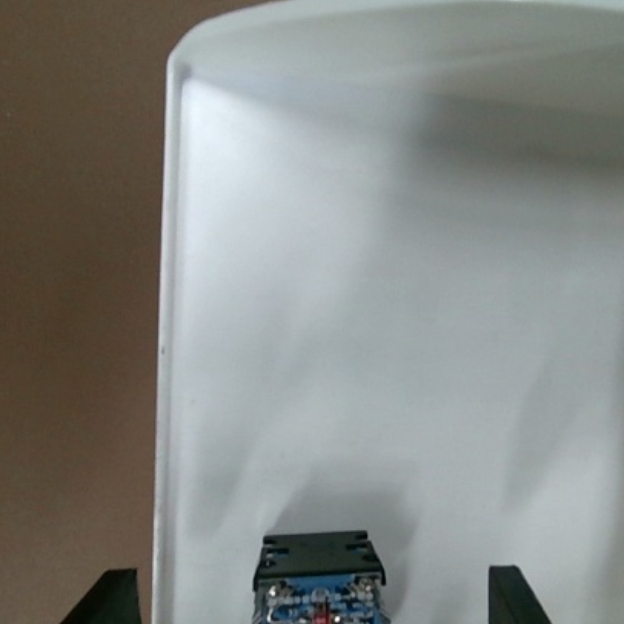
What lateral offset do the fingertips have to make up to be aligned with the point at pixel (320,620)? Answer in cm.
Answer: right 0.2 cm
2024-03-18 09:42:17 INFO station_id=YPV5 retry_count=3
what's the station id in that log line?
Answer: YPV5
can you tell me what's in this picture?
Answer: a white tray or bin on a brown surface, with a small black and blue object that looks like a circuit board at the bottom and dark gripper fingers at the lower edge.
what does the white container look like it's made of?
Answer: smooth plastic, by the look of it
